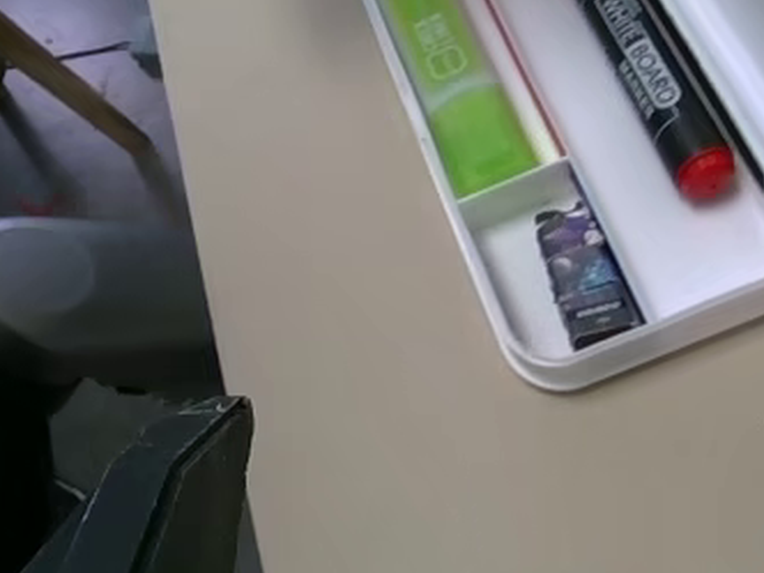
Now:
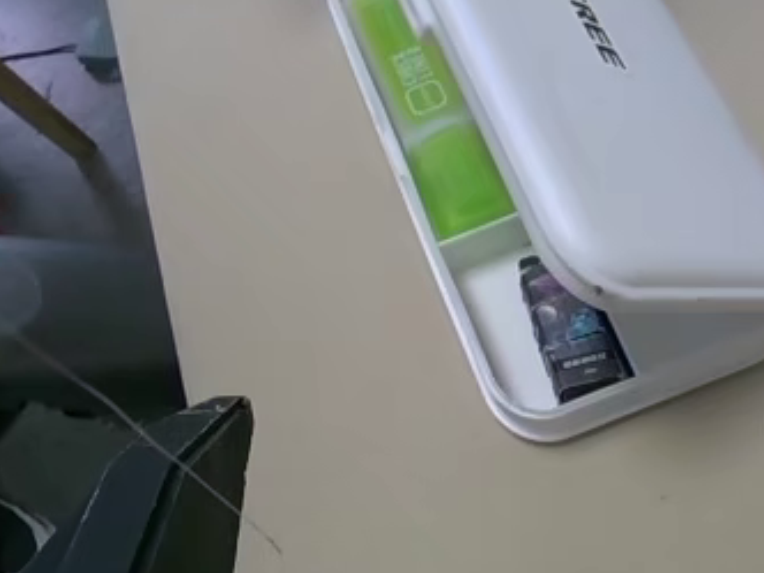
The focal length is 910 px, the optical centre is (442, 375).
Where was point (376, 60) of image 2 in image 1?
[400, 30]
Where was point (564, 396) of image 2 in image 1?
[579, 344]
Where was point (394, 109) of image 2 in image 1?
[416, 74]
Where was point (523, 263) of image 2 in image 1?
[540, 218]
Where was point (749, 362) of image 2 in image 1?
[762, 310]
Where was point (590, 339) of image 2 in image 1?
[603, 289]
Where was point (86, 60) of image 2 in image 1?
[139, 57]
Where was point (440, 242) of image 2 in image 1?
[460, 200]
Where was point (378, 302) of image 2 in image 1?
[403, 262]
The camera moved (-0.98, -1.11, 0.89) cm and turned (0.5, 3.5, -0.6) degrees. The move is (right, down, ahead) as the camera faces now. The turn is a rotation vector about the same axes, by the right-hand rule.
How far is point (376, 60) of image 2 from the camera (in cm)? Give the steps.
In image 1: (400, 30)
Lens distortion: small
Without the rotation = (400, 30) rotated by (-0.5, -3.5, 0.6) degrees = (348, 37)
Disparity in x = 348 − 376 = -28 px
Pixels from centre = 348 − 442 = -94 px
Depth = (focal length × move right − pixels from centre × move ahead) / disparity = (910 × (-0.98) − (-94) × 0.89) / (-28) = (-891.8 − (-83.66)) / (-28) = -808.14 / (-28) = 28.9 cm
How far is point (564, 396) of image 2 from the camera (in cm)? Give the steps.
In image 1: (579, 344)
Lens distortion: small
Without the rotation = (579, 344) rotated by (-0.5, -3.5, 0.6) degrees = (523, 353)
Disparity in y = 353 − 396 = -43 px
Pixels from centre = 353 − 375 = -22 px
Depth = (focal length × move down − pixels from centre × move ahead) / disparity = (910 × (-1.11) − (-22) × 0.89) / (-43) = (-1010.1 − (-19.58)) / (-43) = -990.52 / (-43) = 23.0 cm
